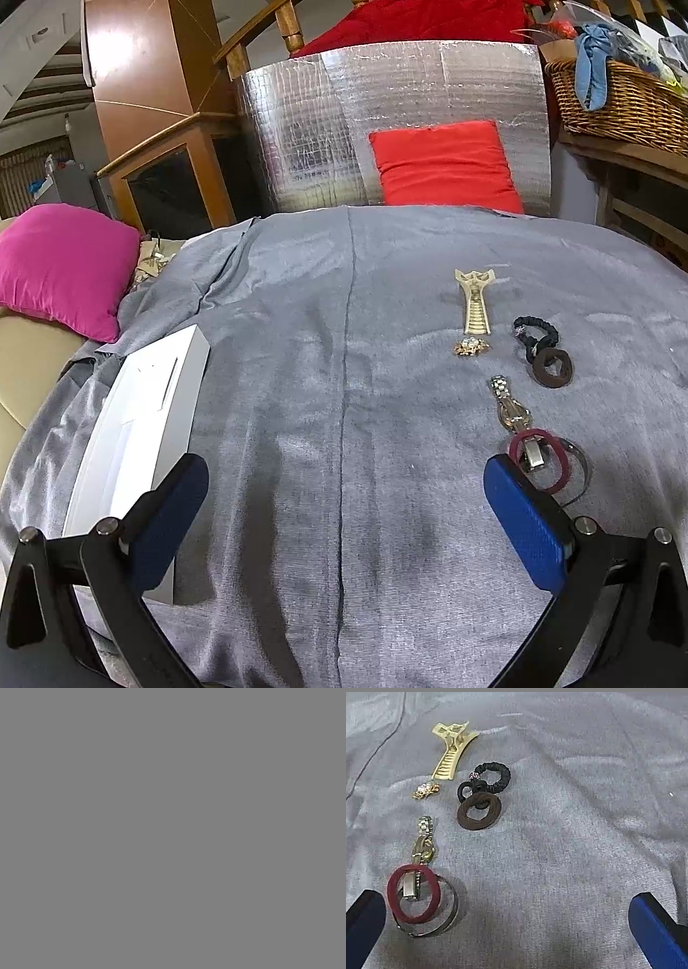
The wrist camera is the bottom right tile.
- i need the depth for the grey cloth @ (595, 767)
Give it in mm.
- 345mm
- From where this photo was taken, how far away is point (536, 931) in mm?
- 212mm
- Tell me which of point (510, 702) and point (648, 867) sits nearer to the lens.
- point (648, 867)
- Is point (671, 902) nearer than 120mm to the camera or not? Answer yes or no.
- no
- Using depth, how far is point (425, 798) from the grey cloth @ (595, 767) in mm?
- 212mm
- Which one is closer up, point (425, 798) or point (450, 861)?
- point (450, 861)
